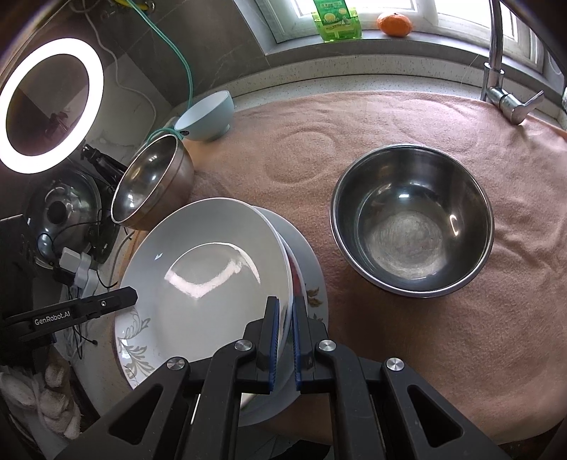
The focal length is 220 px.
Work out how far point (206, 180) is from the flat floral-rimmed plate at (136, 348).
22.7cm
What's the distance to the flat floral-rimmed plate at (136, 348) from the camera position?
15.2cm
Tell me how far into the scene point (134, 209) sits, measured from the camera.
26.5cm
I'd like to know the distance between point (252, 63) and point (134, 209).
41.9cm
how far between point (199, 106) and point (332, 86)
26.3cm
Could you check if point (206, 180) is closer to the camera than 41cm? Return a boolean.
true
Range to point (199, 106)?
32.3cm
